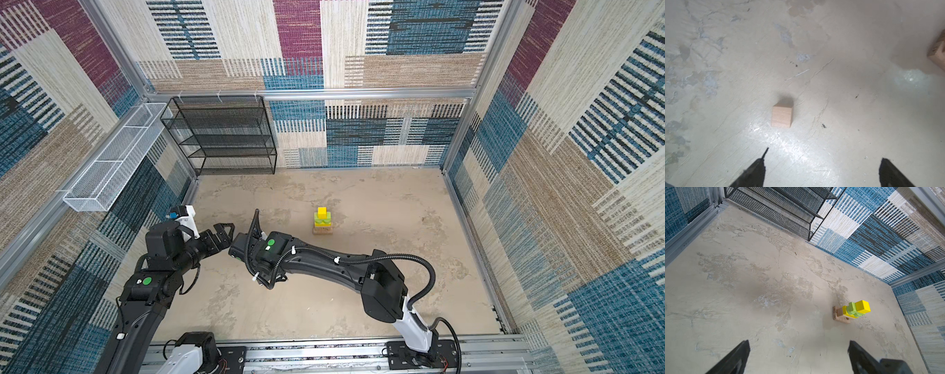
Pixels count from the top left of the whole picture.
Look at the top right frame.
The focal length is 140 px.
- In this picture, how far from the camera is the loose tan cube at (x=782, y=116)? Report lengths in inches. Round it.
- 7 inches.
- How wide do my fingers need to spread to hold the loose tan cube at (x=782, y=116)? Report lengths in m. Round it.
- Close to 0.03 meters.
